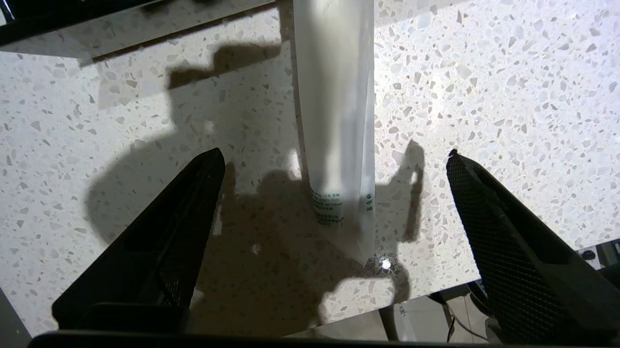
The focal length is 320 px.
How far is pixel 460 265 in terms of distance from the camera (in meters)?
0.174

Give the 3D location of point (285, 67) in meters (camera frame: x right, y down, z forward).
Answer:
(-0.012, -0.052, 0.145)

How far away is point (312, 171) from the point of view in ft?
0.412

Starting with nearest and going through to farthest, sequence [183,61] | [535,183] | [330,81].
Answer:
1. [330,81]
2. [183,61]
3. [535,183]

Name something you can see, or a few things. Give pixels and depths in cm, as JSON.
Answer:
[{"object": "long translucent sachet", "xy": [336, 121], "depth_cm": 11.1}]

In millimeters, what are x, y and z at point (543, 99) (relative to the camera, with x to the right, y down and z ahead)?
(114, -40, 153)

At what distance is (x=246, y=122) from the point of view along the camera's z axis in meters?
0.150

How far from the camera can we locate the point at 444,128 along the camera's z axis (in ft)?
0.507

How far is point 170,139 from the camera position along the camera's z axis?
0.492 ft

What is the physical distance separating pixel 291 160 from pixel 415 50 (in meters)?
0.078

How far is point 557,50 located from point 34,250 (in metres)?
0.278

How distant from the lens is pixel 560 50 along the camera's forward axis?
0.148 metres

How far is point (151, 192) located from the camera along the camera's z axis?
156mm

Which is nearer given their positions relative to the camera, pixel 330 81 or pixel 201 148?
pixel 330 81

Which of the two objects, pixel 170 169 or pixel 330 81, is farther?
pixel 170 169

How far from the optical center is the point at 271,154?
15.4 cm

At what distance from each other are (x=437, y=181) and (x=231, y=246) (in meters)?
0.112

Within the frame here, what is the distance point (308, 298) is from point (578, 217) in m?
0.154
